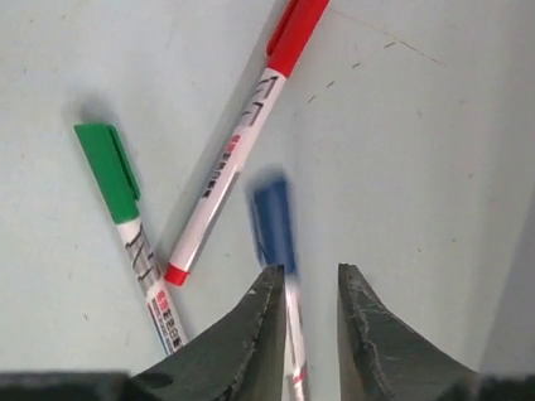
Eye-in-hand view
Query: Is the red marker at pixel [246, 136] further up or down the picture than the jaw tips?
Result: up
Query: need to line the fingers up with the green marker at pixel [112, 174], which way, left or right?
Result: left
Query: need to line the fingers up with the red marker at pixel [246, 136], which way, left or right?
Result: left
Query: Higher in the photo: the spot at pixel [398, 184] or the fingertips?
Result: the spot at pixel [398, 184]
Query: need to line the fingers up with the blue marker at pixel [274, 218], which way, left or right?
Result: left
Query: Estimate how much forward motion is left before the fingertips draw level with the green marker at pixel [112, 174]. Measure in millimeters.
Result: about 69 millimeters
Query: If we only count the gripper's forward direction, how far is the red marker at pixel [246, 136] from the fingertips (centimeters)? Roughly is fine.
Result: about 9 centimeters
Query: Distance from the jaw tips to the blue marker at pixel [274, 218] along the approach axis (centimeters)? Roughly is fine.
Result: about 8 centimeters
